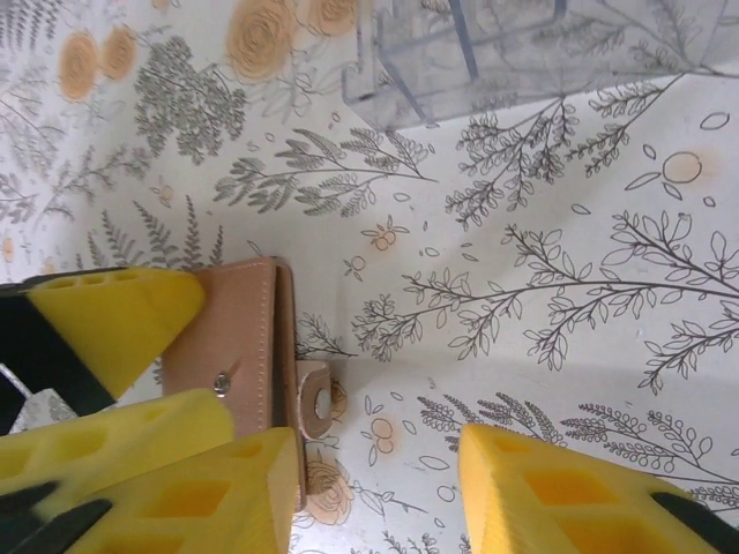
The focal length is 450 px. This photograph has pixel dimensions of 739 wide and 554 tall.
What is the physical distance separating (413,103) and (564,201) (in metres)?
0.064

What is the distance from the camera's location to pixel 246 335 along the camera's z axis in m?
0.183

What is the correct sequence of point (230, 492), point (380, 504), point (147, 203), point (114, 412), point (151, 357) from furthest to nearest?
point (147, 203)
point (151, 357)
point (380, 504)
point (114, 412)
point (230, 492)

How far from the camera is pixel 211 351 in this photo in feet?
0.635

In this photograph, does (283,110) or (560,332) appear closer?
(560,332)

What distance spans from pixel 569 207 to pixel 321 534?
6.35 inches

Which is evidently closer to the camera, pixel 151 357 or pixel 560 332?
pixel 560 332

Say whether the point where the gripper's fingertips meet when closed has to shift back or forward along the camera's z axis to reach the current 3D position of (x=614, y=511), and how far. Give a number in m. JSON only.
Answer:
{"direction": "back", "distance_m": 0.034}

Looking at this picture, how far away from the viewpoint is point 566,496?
72 millimetres

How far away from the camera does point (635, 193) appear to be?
130mm

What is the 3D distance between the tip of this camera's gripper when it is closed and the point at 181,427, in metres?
0.043

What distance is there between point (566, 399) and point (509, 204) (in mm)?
65

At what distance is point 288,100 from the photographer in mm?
192

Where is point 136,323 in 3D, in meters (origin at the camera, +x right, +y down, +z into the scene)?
(-0.099, 0.020, 0.188)

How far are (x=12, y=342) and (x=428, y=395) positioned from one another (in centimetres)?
16.0

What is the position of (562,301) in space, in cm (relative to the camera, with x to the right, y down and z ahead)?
(5.9, 0.8, 14.0)

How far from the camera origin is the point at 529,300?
145mm

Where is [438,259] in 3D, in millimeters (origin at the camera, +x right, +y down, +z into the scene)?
(23, -6, 160)

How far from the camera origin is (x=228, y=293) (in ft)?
0.628

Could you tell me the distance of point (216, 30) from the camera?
0.694 ft

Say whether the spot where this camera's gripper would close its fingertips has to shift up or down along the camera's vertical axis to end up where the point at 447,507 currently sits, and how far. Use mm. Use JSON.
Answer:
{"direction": "down", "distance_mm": 47}

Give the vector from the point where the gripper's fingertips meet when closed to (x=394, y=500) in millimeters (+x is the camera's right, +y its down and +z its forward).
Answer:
(7, 50, 77)

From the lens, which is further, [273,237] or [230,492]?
[273,237]

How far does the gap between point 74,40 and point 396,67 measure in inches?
8.87

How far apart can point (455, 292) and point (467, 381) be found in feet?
0.102

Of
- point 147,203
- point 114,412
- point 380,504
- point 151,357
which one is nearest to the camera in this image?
point 114,412

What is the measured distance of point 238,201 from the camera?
20.7 centimetres
